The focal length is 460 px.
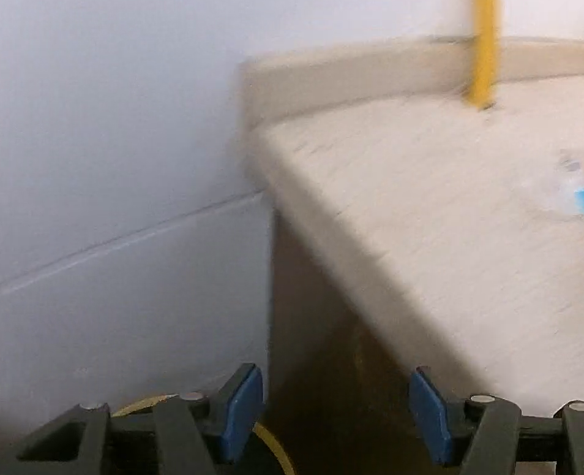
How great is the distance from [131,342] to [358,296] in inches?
9.62

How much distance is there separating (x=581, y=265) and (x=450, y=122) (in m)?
0.147

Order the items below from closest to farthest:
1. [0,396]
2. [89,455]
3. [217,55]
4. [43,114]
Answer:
[89,455], [43,114], [217,55], [0,396]

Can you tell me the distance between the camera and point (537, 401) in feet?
0.538

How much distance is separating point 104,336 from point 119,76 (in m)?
0.230

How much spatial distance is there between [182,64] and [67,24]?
77mm

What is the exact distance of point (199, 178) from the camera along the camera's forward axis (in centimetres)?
32.4

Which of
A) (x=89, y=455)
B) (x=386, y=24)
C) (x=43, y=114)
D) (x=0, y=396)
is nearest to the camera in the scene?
(x=89, y=455)

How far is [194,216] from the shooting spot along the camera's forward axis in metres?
0.345

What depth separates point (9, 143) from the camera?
229 mm

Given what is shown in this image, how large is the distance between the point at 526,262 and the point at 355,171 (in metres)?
0.111

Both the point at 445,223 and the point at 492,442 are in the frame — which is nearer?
the point at 492,442

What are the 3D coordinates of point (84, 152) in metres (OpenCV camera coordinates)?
(-0.130, -0.054, 0.262)

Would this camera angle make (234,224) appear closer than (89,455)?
No

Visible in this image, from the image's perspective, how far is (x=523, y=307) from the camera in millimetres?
199

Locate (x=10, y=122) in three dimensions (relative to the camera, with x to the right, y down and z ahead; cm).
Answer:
(-16.3, -6.8, 22.1)

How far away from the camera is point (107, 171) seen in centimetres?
28.0

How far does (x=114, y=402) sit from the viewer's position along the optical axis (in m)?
0.439

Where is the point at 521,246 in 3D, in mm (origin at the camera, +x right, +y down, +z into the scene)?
(126, 3, 230)

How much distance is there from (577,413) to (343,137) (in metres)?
0.235

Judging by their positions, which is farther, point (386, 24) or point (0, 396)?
point (0, 396)

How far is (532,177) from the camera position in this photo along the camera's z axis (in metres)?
0.277

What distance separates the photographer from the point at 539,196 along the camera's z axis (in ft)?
0.865
